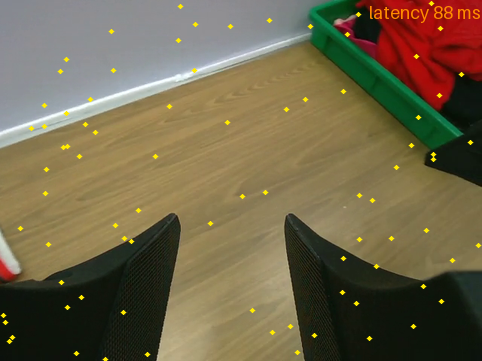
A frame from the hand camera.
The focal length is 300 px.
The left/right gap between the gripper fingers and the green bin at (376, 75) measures 8.8 inches to the right.
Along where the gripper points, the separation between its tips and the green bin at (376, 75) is 14.1 inches.
